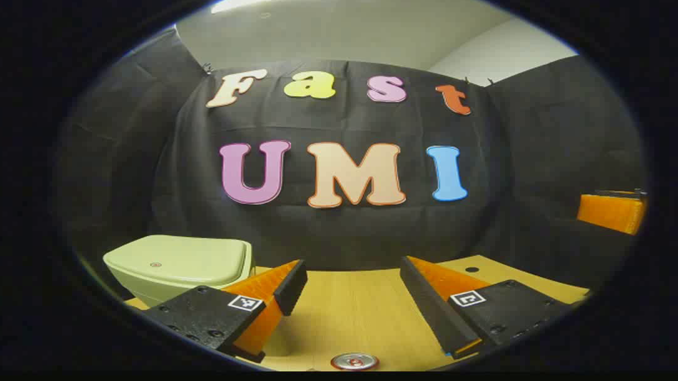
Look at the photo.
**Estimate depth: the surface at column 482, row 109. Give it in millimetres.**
697

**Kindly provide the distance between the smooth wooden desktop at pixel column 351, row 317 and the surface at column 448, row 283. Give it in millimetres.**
482

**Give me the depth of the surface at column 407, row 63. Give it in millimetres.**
1477

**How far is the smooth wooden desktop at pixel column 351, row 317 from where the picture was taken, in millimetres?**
434

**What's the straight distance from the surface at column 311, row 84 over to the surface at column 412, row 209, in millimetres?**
725

